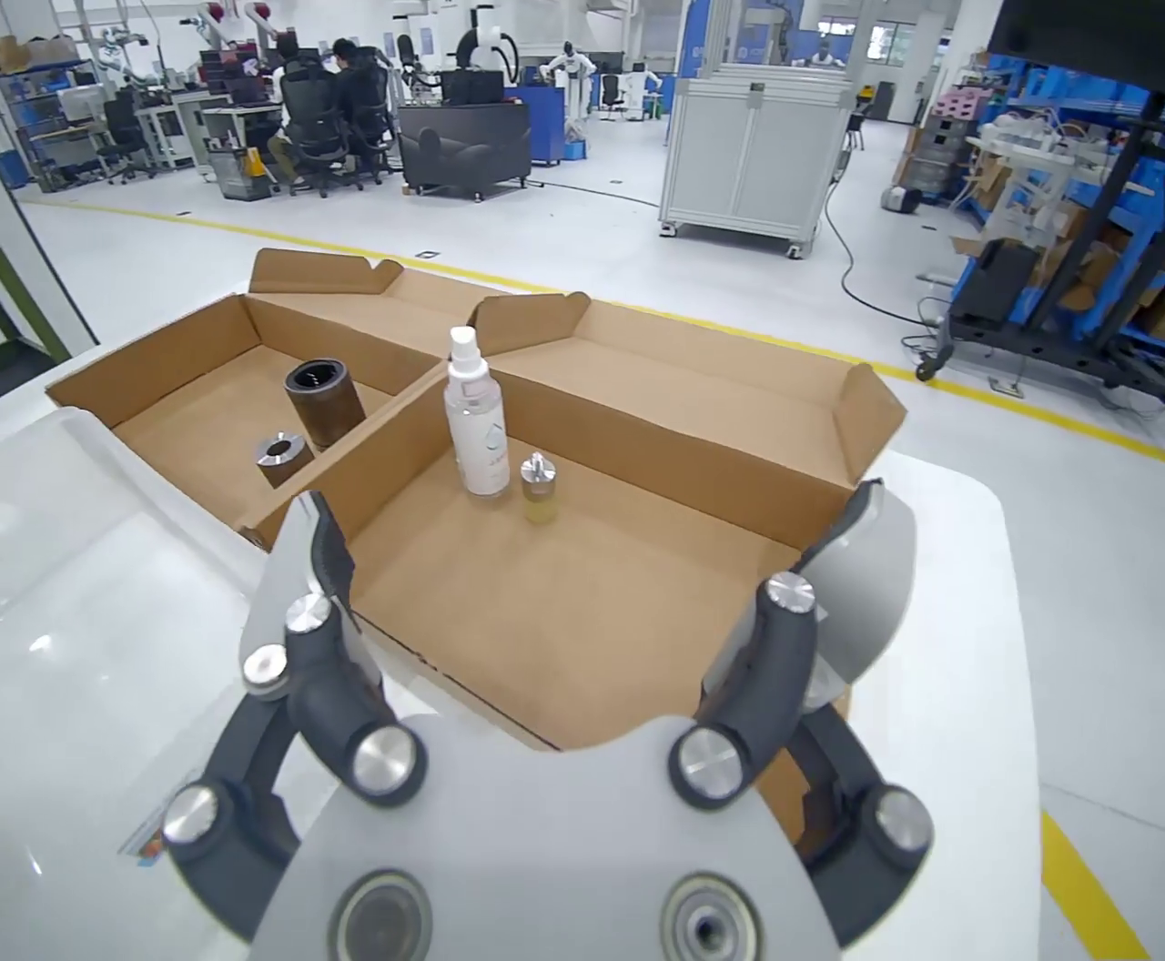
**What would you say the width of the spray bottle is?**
A gripper closing on the spray bottle needs an opening of about 3.9 cm.

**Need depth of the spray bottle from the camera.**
In camera coordinates, the spray bottle has a depth of 31.3 cm.

